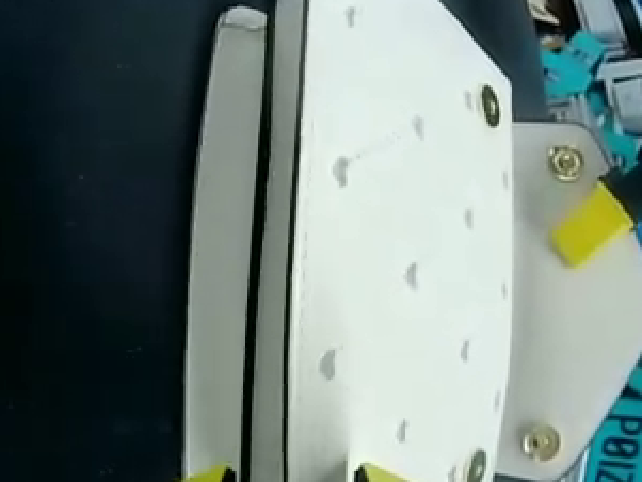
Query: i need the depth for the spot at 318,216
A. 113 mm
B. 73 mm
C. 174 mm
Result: A. 113 mm
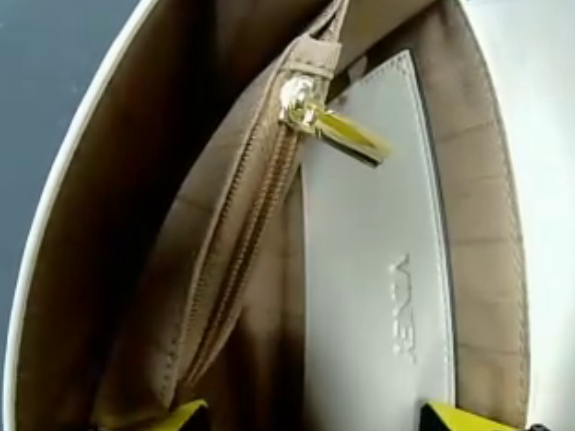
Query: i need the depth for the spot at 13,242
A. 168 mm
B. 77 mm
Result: A. 168 mm
